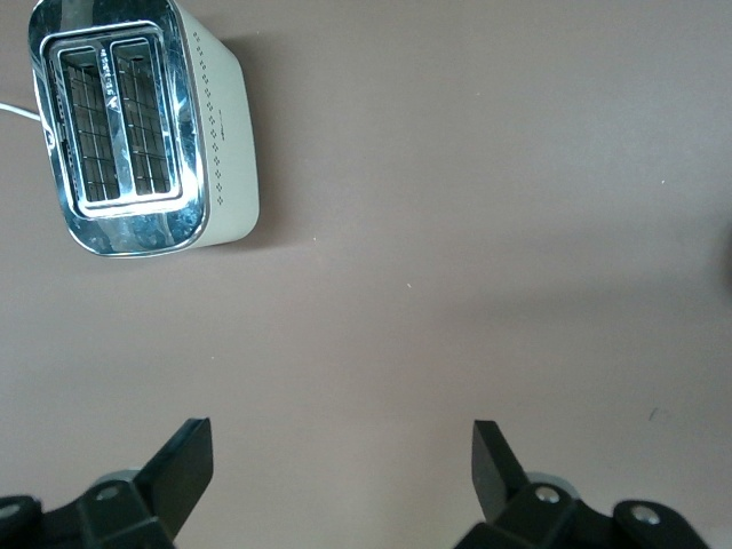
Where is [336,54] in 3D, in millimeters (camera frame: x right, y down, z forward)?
(-41, -283, 554)

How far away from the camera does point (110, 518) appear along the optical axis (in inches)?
3.75

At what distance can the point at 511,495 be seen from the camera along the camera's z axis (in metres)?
0.112

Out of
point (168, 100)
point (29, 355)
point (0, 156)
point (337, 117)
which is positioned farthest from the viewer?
point (29, 355)

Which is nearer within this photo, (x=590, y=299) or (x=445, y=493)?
(x=590, y=299)

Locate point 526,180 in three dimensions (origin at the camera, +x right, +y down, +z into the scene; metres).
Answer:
(0.198, -0.125, 0.556)

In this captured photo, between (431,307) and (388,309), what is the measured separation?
0.058 meters

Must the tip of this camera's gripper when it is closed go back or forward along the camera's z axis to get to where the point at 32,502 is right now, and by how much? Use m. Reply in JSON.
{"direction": "back", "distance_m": 0.063}

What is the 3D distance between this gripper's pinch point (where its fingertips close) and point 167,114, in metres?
0.373

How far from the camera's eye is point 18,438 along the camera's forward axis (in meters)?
0.669

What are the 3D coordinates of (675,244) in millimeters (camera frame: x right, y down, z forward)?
(384, -44, 552)

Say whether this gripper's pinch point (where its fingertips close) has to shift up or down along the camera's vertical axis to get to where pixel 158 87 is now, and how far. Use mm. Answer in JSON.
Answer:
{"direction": "up", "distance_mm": 241}

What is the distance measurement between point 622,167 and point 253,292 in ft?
1.644

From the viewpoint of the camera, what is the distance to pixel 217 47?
18.90 inches

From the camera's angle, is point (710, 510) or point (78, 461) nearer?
point (710, 510)

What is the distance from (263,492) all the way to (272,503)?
22mm

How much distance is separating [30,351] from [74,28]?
475mm

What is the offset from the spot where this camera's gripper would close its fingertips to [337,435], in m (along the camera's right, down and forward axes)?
(-0.034, 0.158, 0.461)

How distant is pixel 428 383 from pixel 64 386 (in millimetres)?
534

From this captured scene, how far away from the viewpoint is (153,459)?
0.122 metres

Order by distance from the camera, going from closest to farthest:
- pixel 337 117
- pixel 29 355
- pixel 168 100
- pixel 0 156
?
pixel 168 100
pixel 337 117
pixel 0 156
pixel 29 355

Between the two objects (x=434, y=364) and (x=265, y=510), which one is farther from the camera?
(x=265, y=510)

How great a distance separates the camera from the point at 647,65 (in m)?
0.526

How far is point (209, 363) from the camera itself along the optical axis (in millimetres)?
626

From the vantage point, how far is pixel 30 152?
1.977 feet

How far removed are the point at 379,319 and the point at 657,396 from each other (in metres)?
0.381

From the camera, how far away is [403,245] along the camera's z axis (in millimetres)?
580
